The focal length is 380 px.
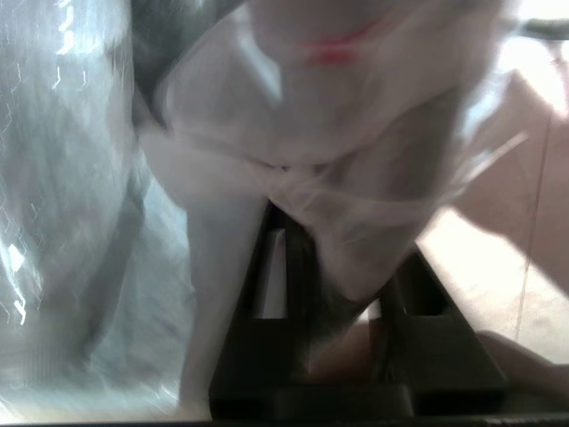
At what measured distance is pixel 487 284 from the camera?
0.413 metres

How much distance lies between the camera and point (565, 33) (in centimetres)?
28.8

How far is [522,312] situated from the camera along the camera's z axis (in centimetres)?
42.6

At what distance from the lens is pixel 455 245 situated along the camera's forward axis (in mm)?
401

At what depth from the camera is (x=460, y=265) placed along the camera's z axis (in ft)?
1.327
